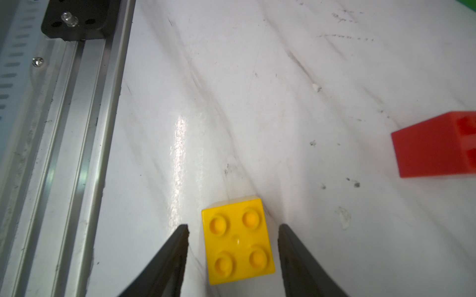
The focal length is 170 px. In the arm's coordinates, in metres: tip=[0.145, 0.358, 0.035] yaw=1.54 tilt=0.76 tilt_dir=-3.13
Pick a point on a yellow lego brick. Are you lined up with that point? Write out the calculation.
Yellow lego brick: pixel (238, 240)
Spot straight below the gripper: (233, 237)
Offset right in the picture ≈ 0.003 m
Offset up in the picture ≈ 0.000 m
Picture right, in the arm's axes = (cos(yaw), sin(yaw)) = (cos(1.54), sin(1.54)) = (0.031, 1.000)
Picture up, in the arm's axes = (-sin(yaw), cos(yaw)) = (-1.000, 0.031)
Move = offset right × picture right + offset up × picture up = 0.003 × (0.031, 1.000) + 0.000 × (-1.000, 0.031) = (0.000, 0.003) m
New position = tip + move = (0.145, 0.358) + (0.000, 0.003) = (0.145, 0.361) m
Distance to move = √(0.000² + 0.003²) = 0.003 m
Lined up (within 0.02 m)? 0.003 < 0.02, so yes
